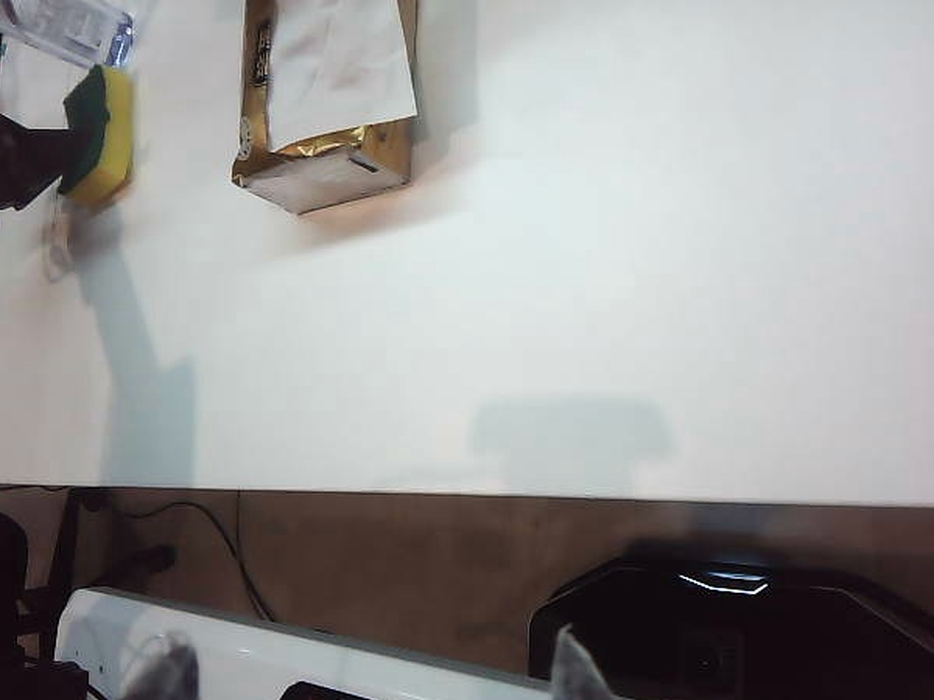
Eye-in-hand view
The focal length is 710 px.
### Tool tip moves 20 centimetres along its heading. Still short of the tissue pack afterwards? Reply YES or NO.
YES.

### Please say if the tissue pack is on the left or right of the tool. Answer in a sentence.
It's left for the tissue pack.

